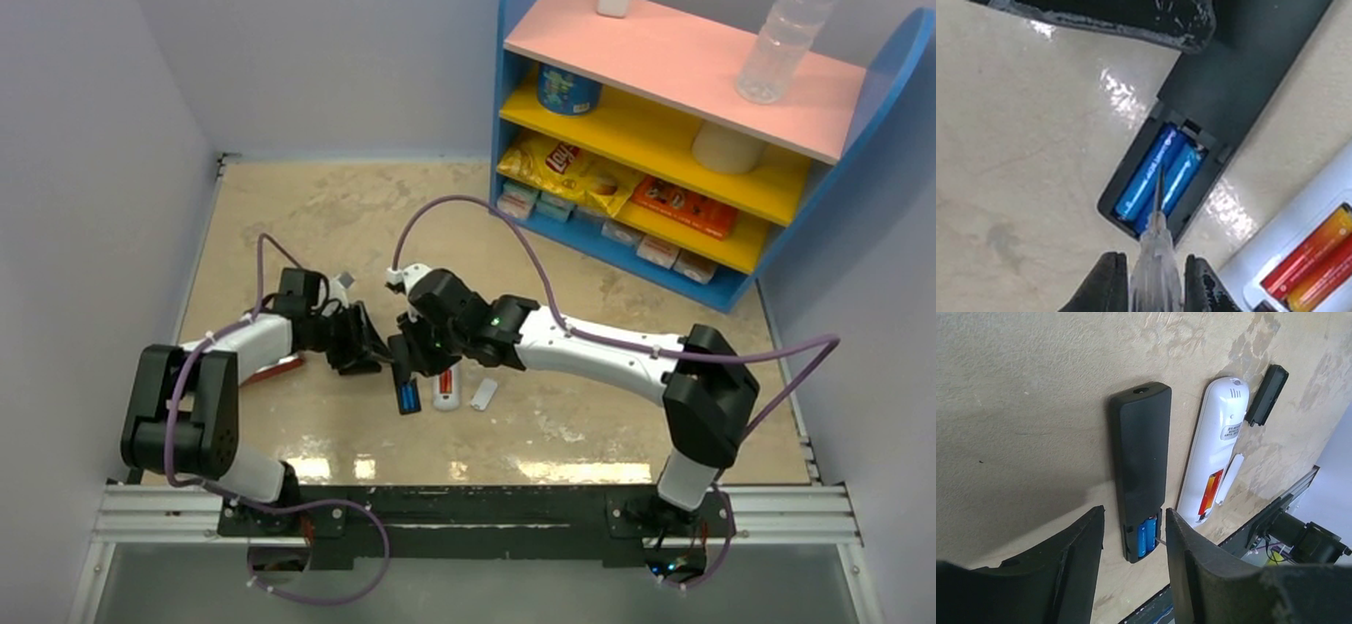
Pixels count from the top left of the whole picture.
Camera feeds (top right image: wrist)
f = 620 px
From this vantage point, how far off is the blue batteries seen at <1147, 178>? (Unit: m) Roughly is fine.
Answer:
0.25 m
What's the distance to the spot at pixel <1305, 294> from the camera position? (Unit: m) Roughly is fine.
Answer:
0.23 m
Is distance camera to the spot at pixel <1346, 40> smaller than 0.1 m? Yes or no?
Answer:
No
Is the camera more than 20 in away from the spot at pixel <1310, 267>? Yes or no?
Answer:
No
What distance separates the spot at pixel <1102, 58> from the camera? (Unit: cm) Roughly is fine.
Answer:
26 cm
